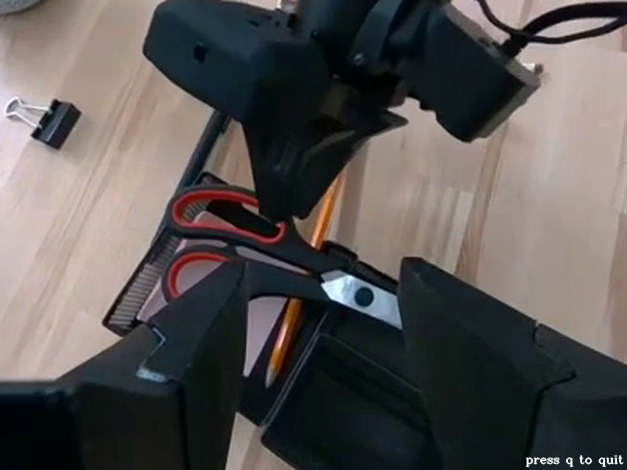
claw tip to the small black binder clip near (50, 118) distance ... 12.4 inches
